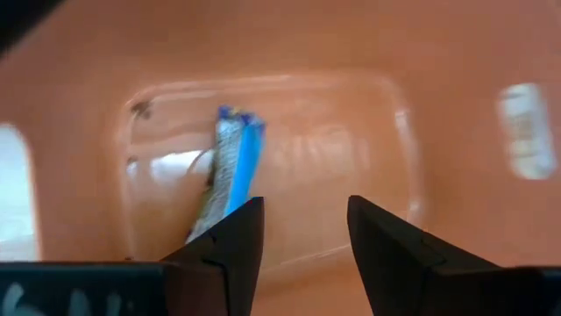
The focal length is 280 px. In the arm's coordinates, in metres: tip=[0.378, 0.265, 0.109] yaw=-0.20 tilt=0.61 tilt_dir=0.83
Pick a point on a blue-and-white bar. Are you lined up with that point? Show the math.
Blue-and-white bar: at (230, 171)
Where the gripper would land if lowered vertically: (246, 208)
Gap right in the image ≈ -0.016 m
Gap up in the image ≈ 0.025 m
Image right, in the arm's axes = (cos(yaw), sin(yaw)) = (cos(-0.20), sin(-0.20)) = (0.980, -0.199)
Image up, in the arm's axes = (-sin(yaw), cos(yaw)) = (0.199, 0.980)
Move = gap right × image right + gap up × image up = -0.016 × (0.980, -0.199) + 0.025 × (0.199, 0.980) = (-0.011, 0.028) m
New position = tip + move = (0.378, 0.265) + (-0.011, 0.028) = (0.367, 0.293) m
Length of the move = √((-0.011)² + 0.028²) = 0.030 m
Lined up (within 0.02 m)? 0.030 ≥ 0.02, so no
